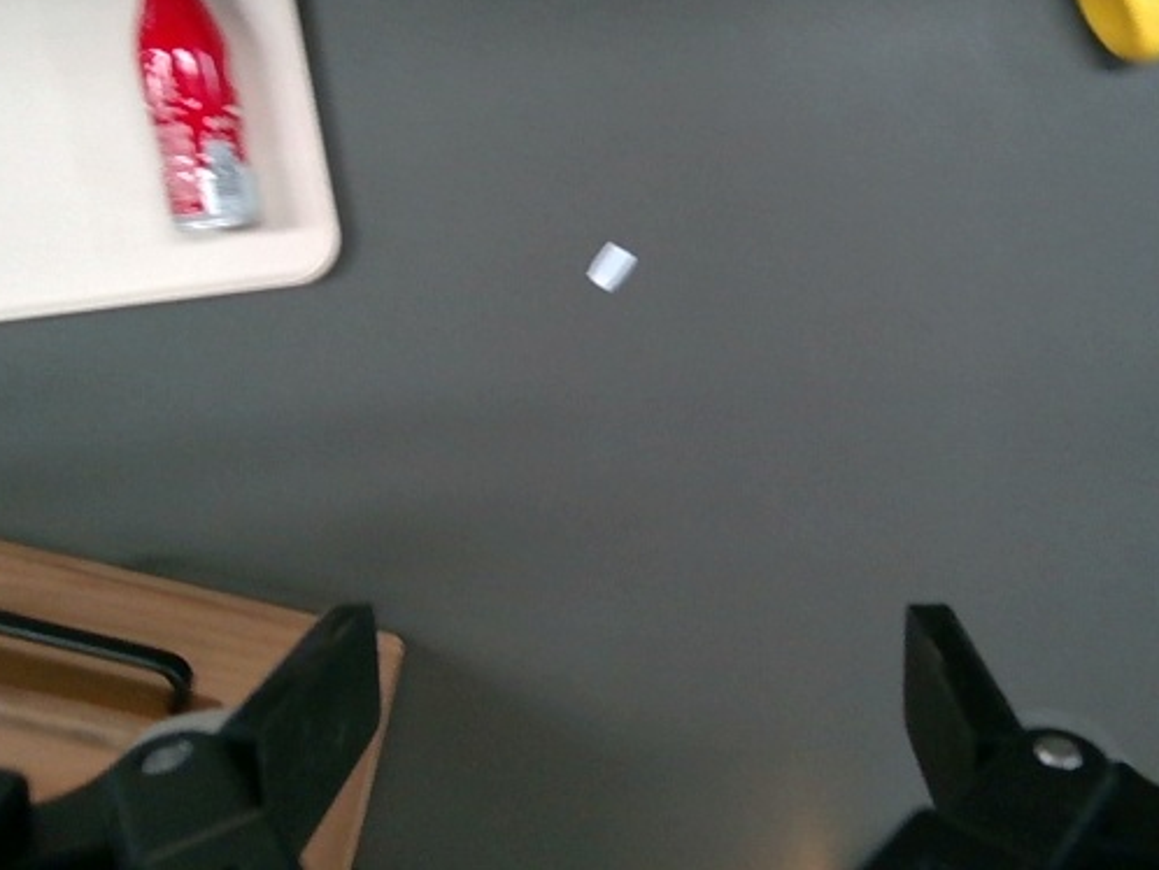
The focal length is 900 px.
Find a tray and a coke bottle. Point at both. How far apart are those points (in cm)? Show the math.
Tray: at (50, 201), depth ≈ 59.6 cm
Coke bottle: at (182, 54), depth ≈ 54.7 cm
Difference in the image plane ≈ 14.4 cm
Depth difference = 59.6 − 54.7 = 4.9 cm
Straight-line distance = √(difference in the image plane² + depth difference²) = √(14.4² + 4.9²) = 15.2 cm
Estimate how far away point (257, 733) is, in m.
0.105
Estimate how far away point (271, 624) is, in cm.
63.4
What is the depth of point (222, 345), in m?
0.620
